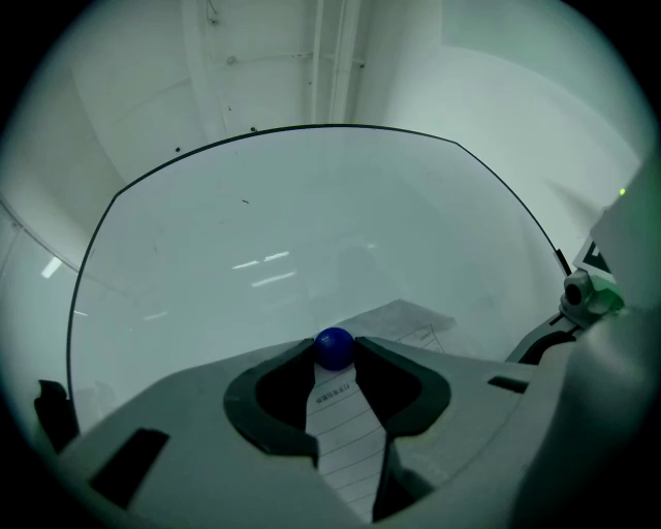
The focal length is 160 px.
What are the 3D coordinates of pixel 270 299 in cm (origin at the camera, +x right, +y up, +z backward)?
(-4.9, -2.8, -11.7)

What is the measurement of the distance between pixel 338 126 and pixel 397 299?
0.433m

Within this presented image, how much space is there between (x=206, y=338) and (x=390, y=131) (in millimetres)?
573

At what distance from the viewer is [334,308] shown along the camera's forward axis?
4.65 inches

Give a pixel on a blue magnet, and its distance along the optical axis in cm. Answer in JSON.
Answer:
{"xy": [333, 347], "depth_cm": 10.1}

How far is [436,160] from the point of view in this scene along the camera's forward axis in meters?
0.289

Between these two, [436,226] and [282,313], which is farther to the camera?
[436,226]

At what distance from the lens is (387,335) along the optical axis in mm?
115

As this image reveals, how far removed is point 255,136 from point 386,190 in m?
0.313

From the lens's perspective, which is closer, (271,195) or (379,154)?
(271,195)

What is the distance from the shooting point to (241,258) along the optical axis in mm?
132

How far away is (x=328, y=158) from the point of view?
0.229 metres

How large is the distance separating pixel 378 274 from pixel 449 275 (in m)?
0.083

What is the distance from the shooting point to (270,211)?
0.162m

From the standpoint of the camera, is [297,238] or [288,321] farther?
[297,238]

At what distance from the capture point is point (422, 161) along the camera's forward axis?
0.270 metres

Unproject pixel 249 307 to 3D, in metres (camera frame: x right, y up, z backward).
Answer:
(-0.065, -0.035, -0.112)

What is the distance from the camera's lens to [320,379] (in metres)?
0.100
